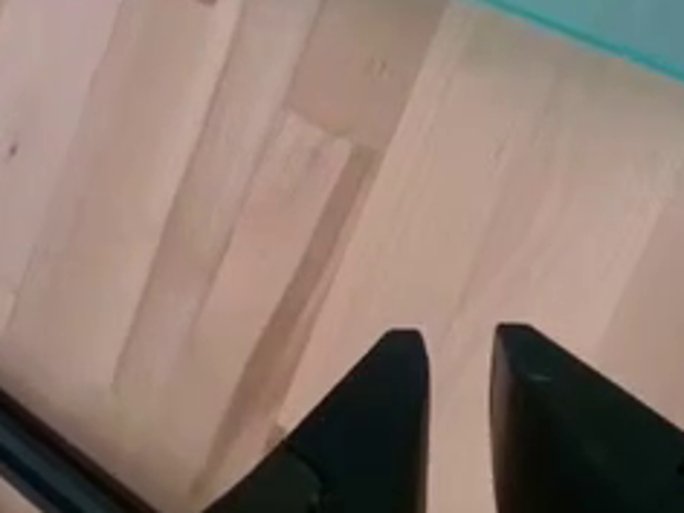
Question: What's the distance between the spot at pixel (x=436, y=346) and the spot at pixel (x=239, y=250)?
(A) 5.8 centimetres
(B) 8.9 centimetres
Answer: B

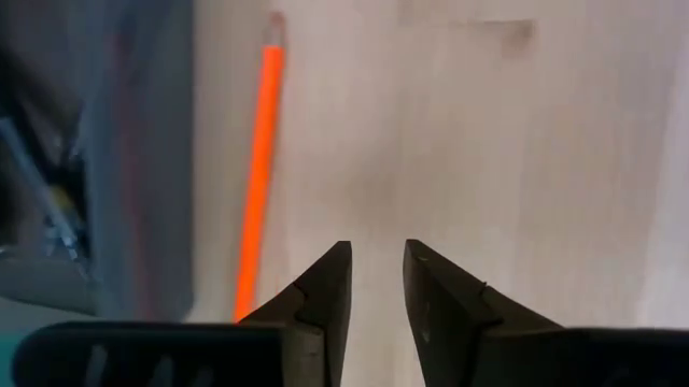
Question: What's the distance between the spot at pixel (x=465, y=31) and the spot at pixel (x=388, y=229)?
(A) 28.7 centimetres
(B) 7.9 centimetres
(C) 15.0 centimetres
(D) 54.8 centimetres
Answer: B

